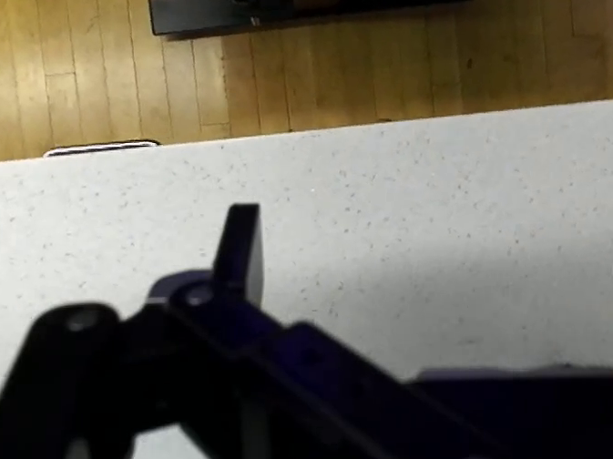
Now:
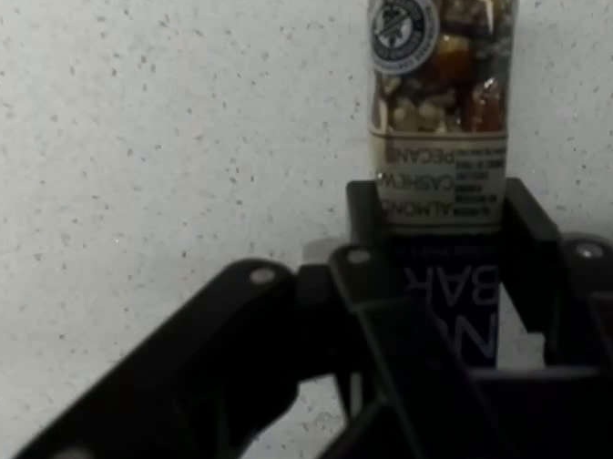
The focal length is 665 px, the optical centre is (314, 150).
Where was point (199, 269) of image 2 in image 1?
hidden
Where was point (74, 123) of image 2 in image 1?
hidden
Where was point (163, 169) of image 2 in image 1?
hidden
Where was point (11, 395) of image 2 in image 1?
out of view
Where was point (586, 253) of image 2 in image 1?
on the gripper
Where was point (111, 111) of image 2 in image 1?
hidden
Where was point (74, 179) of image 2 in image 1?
hidden
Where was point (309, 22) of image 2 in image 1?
[427, 275]
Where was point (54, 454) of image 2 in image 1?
on the gripper
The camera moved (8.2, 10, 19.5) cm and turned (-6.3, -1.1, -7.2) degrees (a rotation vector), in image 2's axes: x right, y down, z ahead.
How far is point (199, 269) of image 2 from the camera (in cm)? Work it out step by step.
Same point in image 1: hidden, so can't triangulate
Depth ~ 29.8 cm
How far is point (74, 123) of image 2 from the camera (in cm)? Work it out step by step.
Same point in image 1: hidden, so can't triangulate
Depth ~ 28.8 cm
